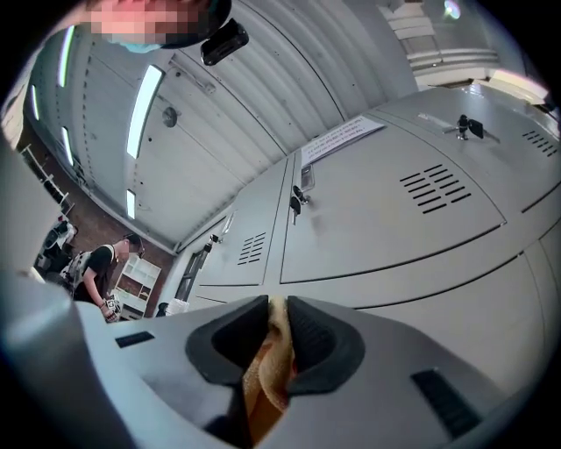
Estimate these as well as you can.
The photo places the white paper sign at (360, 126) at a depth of 25 centimeters.
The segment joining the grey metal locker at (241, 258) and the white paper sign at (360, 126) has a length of 41 centimeters.
